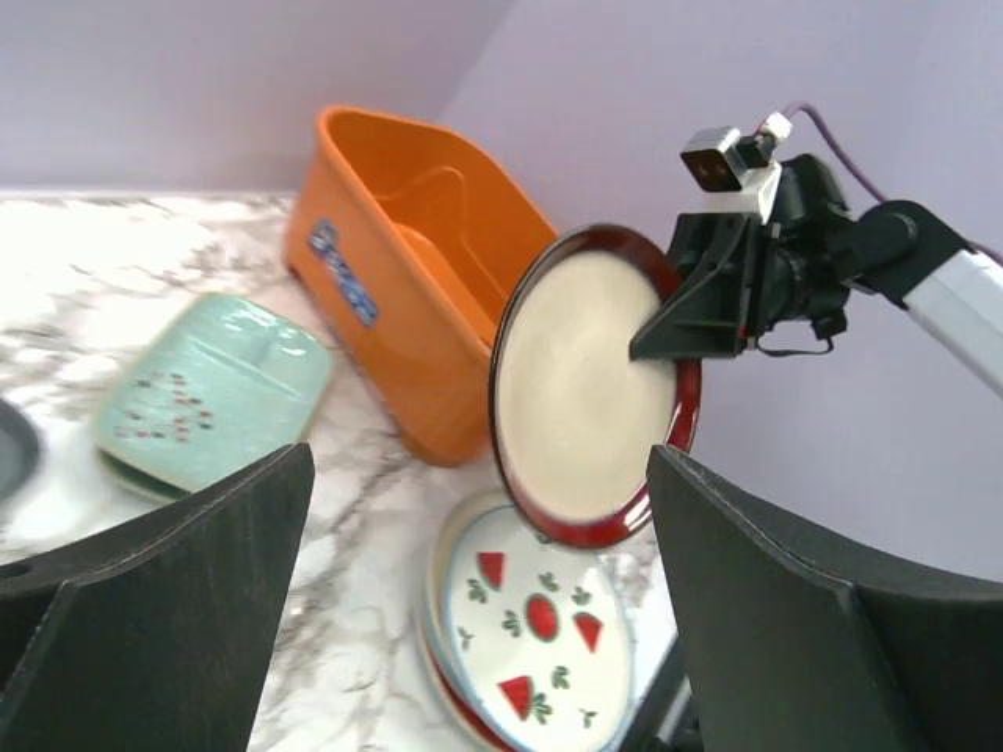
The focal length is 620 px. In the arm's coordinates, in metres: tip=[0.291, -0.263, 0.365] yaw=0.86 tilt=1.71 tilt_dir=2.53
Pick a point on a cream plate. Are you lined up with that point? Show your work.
Cream plate: at (538, 630)
Spot straight below the gripper: below the picture
Error right in the picture ≈ 0.232 m
Error up in the picture ≈ 0.155 m
Picture right, in the arm's axes = (cos(yaw), sin(yaw)) = (cos(0.86), sin(0.86)) = (0.652, 0.758)
Picture up, in the arm's axes = (-sin(yaw), cos(yaw)) = (-0.758, 0.652)
Move = error right · picture right + error up · picture up = 0.232 · (0.652, 0.758) + 0.155 · (-0.758, 0.652) = (0.034, 0.277) m
Target = tip + move = (0.291, -0.263) + (0.034, 0.277) = (0.325, 0.014) m
Length of the move = √(0.034² + 0.277²) = 0.279 m
Lined up (within 0.02 m)? 0.279 ≥ 0.02, so no
